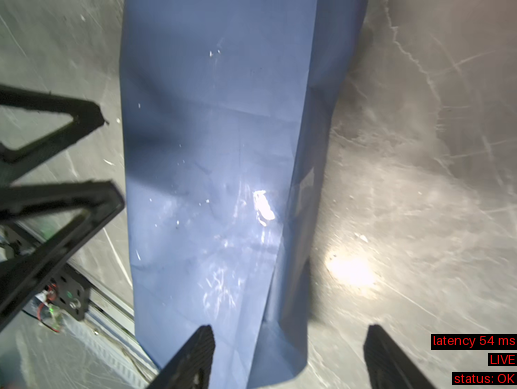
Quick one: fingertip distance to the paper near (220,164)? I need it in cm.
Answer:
9.0 cm
